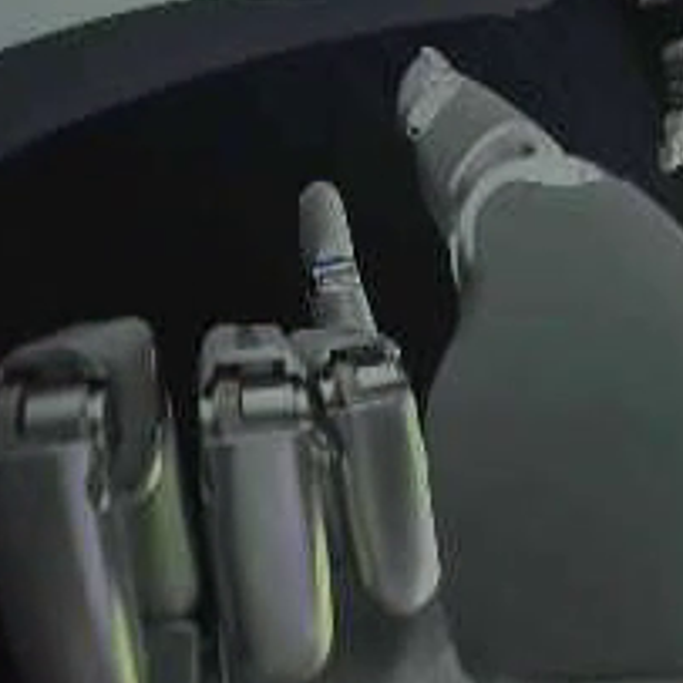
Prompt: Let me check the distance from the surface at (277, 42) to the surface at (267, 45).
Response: 0.9 centimeters

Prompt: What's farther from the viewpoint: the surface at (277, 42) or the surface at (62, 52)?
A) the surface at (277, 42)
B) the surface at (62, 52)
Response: A) the surface at (277, 42)

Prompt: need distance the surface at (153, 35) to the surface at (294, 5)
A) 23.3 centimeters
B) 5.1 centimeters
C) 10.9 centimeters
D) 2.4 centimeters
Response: C) 10.9 centimeters

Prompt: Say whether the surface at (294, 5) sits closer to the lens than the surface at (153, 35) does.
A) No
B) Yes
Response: A) No

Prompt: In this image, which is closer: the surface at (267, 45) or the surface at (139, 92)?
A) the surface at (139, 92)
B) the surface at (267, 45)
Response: A) the surface at (139, 92)

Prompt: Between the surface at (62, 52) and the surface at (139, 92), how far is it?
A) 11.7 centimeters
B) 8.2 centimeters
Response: B) 8.2 centimeters

